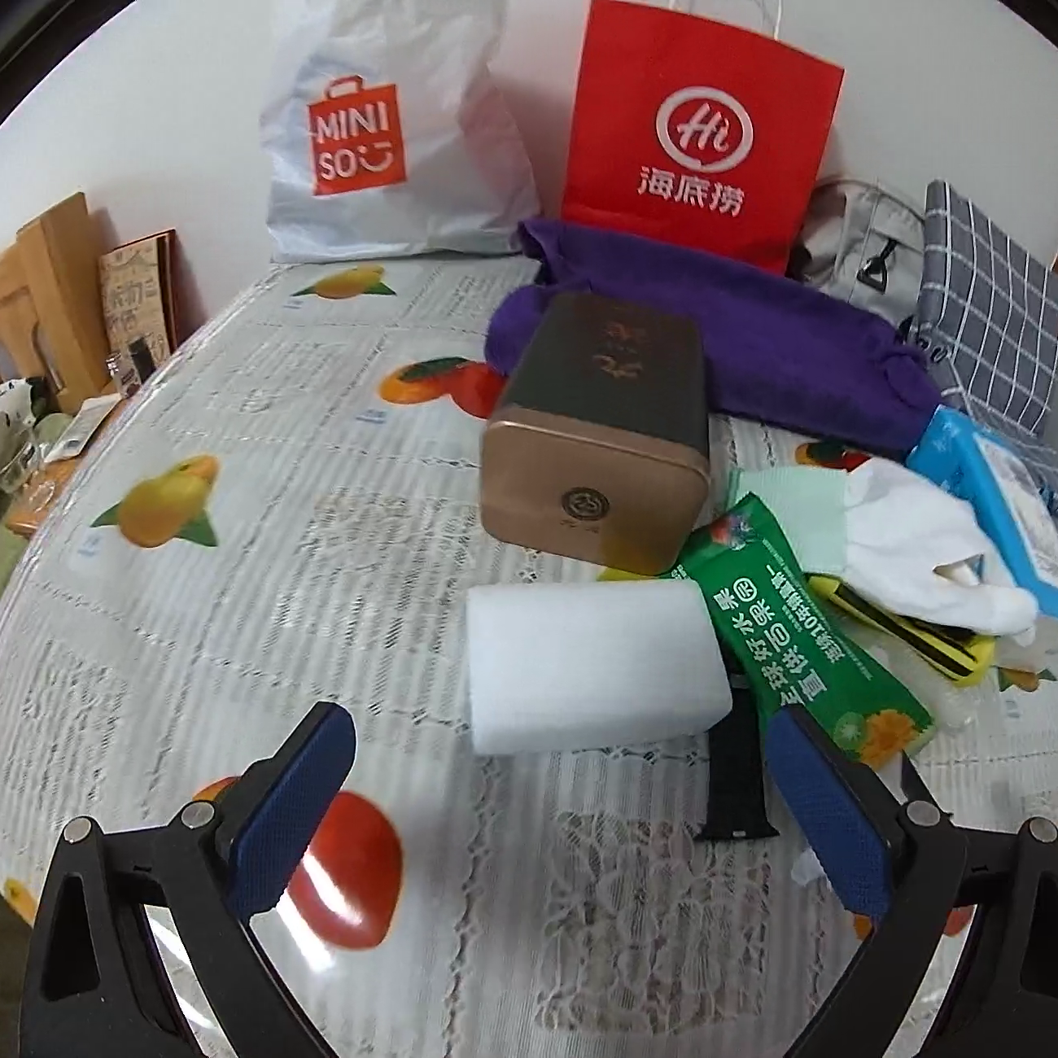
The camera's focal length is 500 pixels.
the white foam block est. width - 5.3 cm
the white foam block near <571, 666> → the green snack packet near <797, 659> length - 8.1 cm
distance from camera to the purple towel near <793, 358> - 34.3 cm
